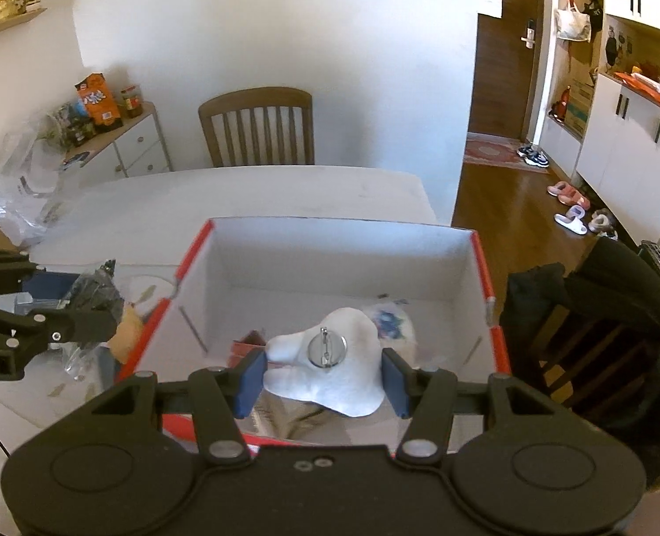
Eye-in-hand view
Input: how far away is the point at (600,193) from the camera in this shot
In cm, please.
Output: Approx. 158.3 cm
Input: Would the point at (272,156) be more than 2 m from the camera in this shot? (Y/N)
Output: N
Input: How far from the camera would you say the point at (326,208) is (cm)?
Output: Approx. 52.8 cm
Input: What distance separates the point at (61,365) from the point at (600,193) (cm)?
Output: Approx. 258.4 cm
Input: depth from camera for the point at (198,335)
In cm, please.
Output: Approx. 31.6 cm
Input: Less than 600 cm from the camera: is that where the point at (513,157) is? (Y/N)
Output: Y
